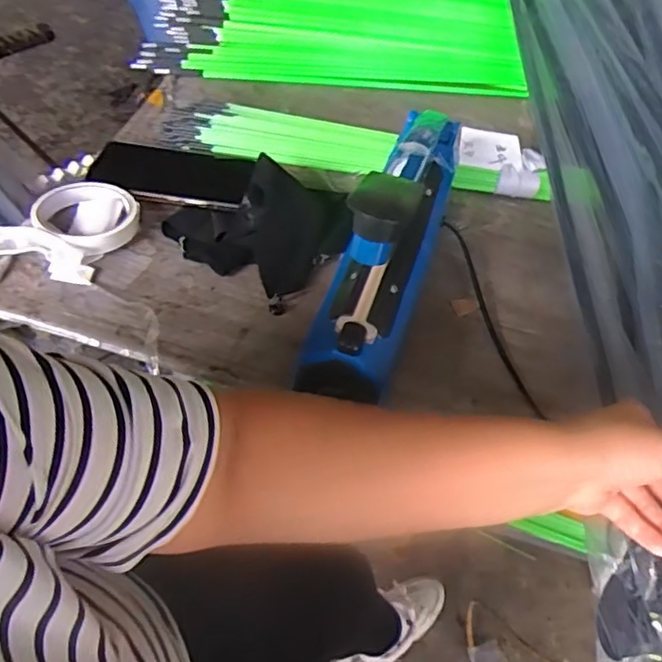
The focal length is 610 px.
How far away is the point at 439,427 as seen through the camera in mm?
351

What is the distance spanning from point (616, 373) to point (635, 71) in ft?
1.337

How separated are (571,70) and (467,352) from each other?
0.450m

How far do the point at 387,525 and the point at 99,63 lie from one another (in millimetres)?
2228

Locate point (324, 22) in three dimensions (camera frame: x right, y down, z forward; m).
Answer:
(-0.009, -0.413, 0.812)

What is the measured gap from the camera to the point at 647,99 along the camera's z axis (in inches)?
26.25

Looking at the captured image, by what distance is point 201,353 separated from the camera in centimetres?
48.6

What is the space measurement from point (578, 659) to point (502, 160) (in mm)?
940

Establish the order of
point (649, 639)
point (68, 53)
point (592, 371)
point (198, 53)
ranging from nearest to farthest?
1. point (649, 639)
2. point (592, 371)
3. point (198, 53)
4. point (68, 53)

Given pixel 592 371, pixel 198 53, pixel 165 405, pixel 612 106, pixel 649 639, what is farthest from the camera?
pixel 198 53

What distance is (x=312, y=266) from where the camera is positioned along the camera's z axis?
1.798 ft

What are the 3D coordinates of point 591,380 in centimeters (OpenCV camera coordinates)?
(21.8, 4.1, 50.6)

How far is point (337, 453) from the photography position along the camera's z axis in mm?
342

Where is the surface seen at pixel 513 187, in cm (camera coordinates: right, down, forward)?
(19.4, -15.2, 64.4)

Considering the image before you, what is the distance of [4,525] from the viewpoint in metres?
0.239

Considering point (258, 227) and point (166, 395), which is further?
point (258, 227)

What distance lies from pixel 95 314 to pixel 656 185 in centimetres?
52.6

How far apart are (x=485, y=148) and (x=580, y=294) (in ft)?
0.626

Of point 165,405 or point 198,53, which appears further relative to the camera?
point 198,53

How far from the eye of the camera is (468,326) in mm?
535

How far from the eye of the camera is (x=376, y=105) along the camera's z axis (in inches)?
29.29

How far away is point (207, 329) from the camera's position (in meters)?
0.501
